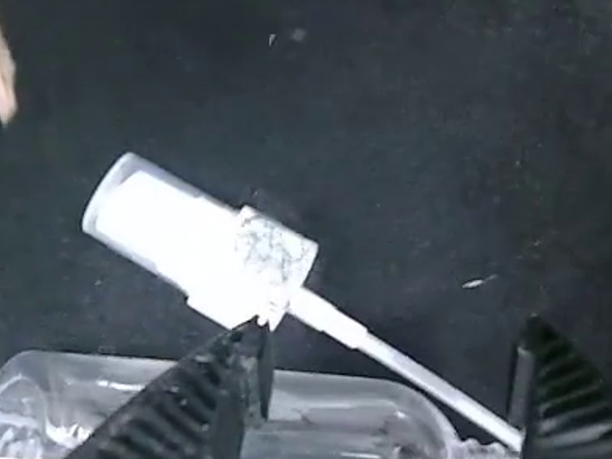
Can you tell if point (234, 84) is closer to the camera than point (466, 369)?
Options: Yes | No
Yes

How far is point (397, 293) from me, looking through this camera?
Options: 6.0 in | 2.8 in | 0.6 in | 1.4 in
6.0 in

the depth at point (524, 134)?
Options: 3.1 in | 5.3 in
5.3 in

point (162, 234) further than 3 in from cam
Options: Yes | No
Yes

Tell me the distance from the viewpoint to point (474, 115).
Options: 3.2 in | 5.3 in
5.3 in

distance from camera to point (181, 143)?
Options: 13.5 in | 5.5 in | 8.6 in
5.5 in

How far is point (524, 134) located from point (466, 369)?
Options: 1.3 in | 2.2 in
2.2 in

